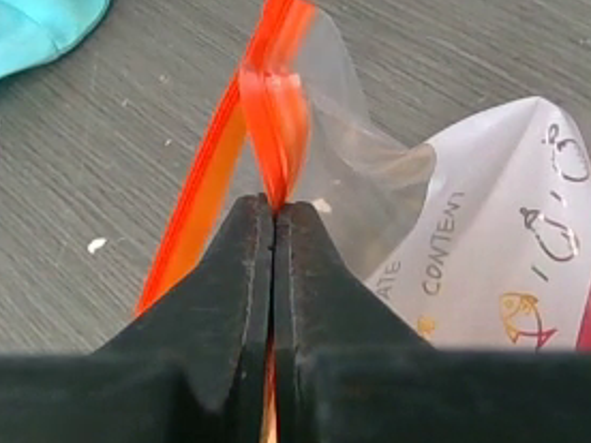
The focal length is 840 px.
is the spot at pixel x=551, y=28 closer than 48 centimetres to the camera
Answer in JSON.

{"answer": true}

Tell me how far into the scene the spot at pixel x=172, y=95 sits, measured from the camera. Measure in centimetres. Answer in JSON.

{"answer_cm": 40.0}

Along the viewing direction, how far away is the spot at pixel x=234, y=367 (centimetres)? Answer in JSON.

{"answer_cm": 7.8}

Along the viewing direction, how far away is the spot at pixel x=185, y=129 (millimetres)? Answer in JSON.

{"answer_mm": 392}

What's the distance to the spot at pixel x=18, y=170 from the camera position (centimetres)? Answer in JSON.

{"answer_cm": 41.5}

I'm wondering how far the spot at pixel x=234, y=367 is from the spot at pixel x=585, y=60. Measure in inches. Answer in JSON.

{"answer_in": 11.9}

